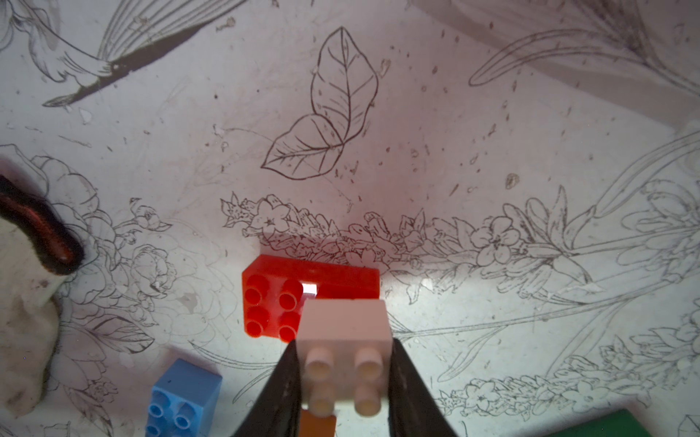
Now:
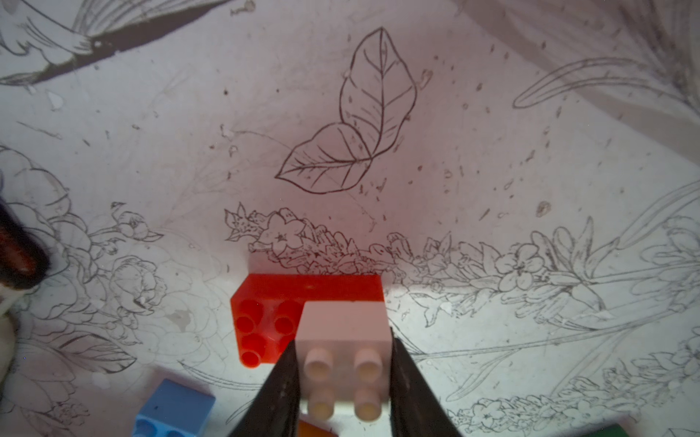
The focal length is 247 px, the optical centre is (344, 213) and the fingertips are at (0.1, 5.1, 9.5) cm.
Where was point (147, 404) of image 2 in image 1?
[162, 377]
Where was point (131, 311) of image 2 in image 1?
[148, 295]
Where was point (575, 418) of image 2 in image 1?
[577, 401]
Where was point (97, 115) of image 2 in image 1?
[117, 125]
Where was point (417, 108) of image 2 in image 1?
[380, 95]
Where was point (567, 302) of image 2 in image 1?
[549, 275]
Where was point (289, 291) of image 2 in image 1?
[281, 271]
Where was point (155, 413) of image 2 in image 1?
[168, 386]
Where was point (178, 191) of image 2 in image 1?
[181, 185]
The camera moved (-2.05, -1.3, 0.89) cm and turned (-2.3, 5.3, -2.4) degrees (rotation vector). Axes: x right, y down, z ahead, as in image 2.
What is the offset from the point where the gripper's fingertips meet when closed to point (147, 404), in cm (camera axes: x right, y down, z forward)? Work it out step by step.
Match in image 1: (162, 377)
Lens distortion: small
Corrected for the turn = (162, 377) rotated by (2.3, -5.3, 2.4) degrees = (122, 367)
Parallax in y = 367 - 404 = -37 px
Pixels from centre = 367 - 213 = 154 px
Depth = (focal length * move down - pixels from centre * move ahead) / parallax = (247 * (-1.3) - 154 * 0.89) / (-37) = (-321.1 - 137.06) / (-37) = -458.16 / (-37) = 12.4 cm
Right of the camera ≈ -9.9 cm
Down from the camera ≈ 9.0 cm
From the fingertips = (right, down, depth) - fingertips = (-9.9, 9.0, 12.4) - (0.1, 5.1, 9.5) = (-10.0, 3.9, 2.9) cm
Between the fingers? no
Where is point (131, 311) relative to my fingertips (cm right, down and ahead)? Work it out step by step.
Match in image 1: (148, 295)
Lens distortion: small
Corrected for the turn = (148, 295) rotated by (2.3, -5.3, 2.4) degrees = (107, 281)
Parallax in y = 281 - 311 = -30 px
Pixels from centre = 281 - 213 = 68 px
Depth = (focal length * move down - pixels from centre * move ahead) / parallax = (247 * (-1.3) - 68 * 0.89) / (-30) = (-321.1 - 60.52) / (-30) = -381.62 / (-30) = 12.7 cm
Right of the camera ≈ -11.0 cm
Down from the camera ≈ 4.7 cm
From the fingertips = (right, down, depth) - fingertips = (-11.0, 4.7, 12.7) - (0.1, 5.1, 9.5) = (-11.1, -0.4, 3.2) cm
Between the fingers? no
